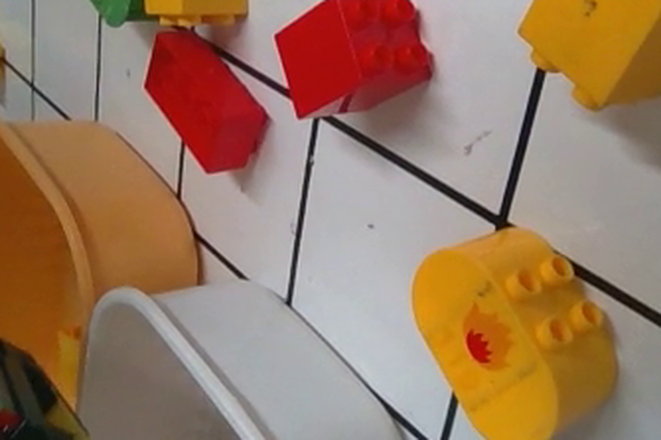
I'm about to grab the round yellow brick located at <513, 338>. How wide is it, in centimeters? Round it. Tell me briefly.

5 centimeters or so.

